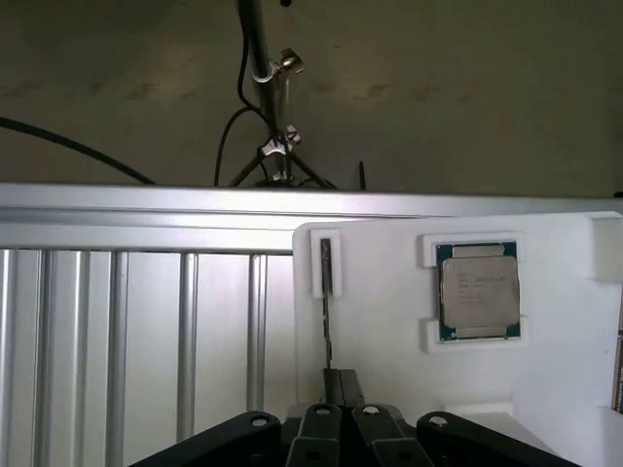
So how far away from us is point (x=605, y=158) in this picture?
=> 1.141 m.
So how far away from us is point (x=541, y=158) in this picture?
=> 1.129 m.
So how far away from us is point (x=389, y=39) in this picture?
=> 1.130 m.
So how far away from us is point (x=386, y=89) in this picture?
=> 1.120 m.
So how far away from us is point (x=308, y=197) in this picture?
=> 0.223 m.
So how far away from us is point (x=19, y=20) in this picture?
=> 1.087 m.
